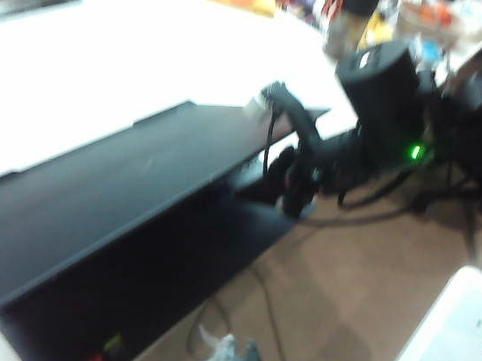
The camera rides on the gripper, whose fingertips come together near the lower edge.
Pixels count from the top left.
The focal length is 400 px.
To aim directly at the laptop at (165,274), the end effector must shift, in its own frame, down.
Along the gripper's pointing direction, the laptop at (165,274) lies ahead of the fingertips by 263 millimeters.
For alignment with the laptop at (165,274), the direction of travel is left.
